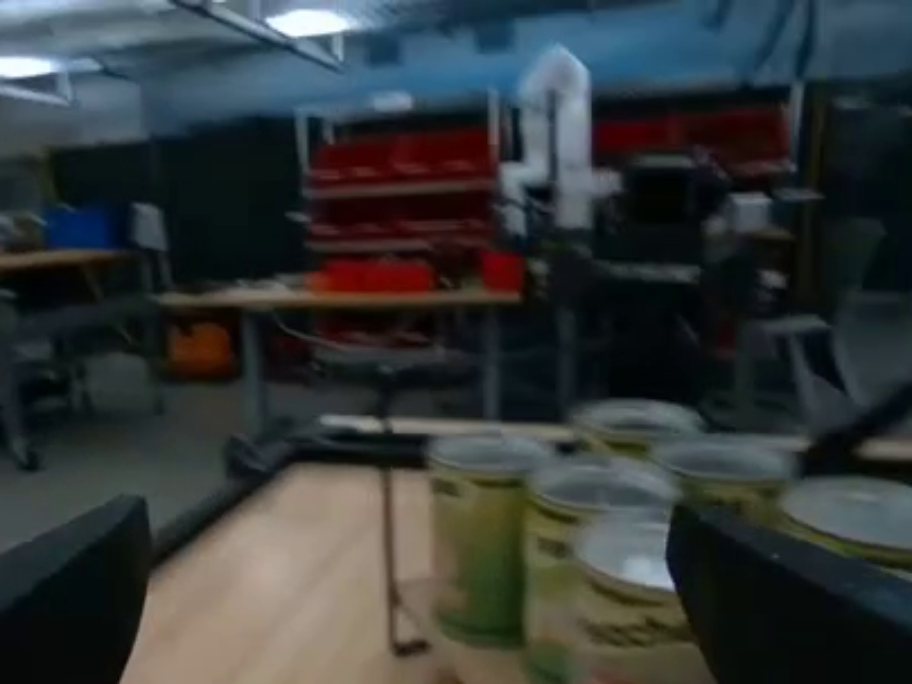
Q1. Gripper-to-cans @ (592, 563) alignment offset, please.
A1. 7.1 cm to the right; 8.3 cm down.

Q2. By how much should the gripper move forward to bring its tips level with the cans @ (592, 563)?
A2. 12.9 cm.

